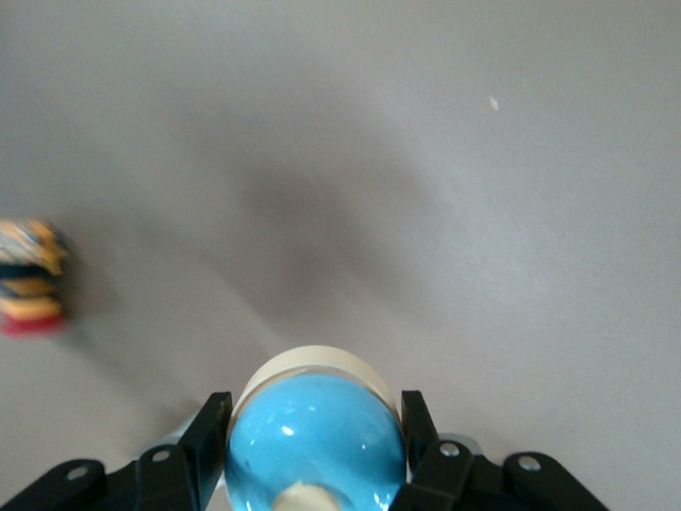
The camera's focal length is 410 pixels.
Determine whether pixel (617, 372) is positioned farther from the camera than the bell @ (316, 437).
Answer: Yep
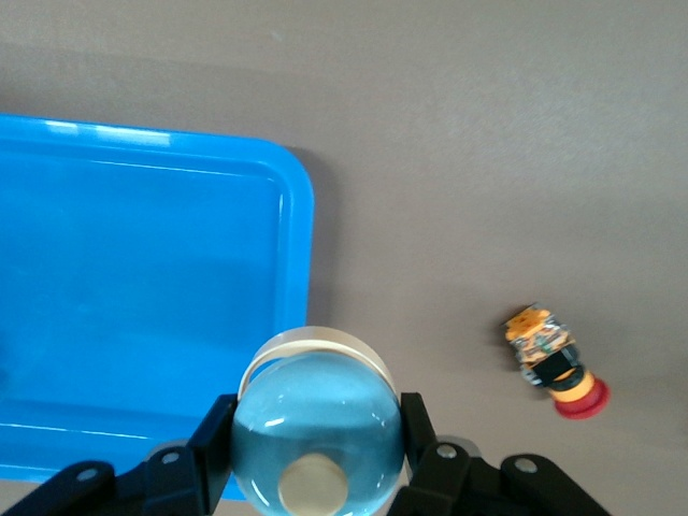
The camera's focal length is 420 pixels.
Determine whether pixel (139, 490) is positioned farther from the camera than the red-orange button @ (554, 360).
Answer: Nope
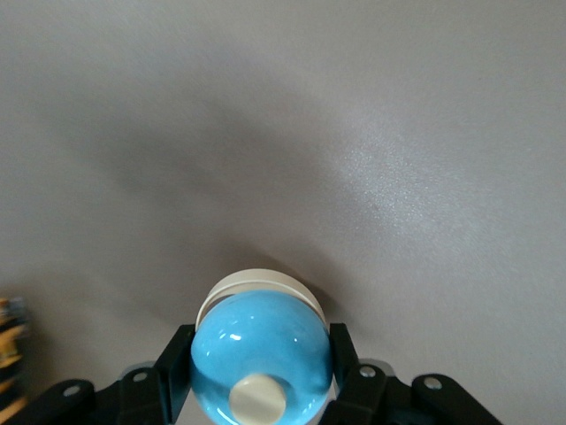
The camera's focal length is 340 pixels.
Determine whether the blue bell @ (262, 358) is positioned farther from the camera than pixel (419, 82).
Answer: Nope
